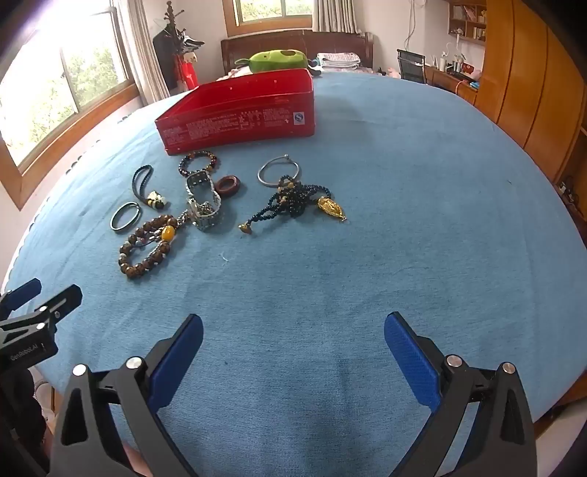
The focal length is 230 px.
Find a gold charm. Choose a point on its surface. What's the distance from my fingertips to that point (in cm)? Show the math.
Where the fingertips would meet: at (294, 313), depth ≈ 12.9 cm
Gold charm: at (327, 204), depth ≈ 20.3 cm
Forward = object depth - fingertip depth = 20.3 - 12.9 = 7.4 cm
Right of the fingertips ≈ 3.0 cm
Down from the fingertips ≈ -7.9 cm
Straight-line distance = √(forward² + right² + down²) = √(7.4² + 3.0² + (-7.9)²) = 11.2 cm
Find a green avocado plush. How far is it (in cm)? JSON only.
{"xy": [272, 60], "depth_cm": 49.3}
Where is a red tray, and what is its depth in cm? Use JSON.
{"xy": [270, 105], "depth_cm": 25.4}
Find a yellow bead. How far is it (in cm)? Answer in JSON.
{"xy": [168, 232], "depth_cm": 19.5}
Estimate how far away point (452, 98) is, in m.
0.487
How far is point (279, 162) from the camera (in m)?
0.261
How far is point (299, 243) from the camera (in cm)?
18.9
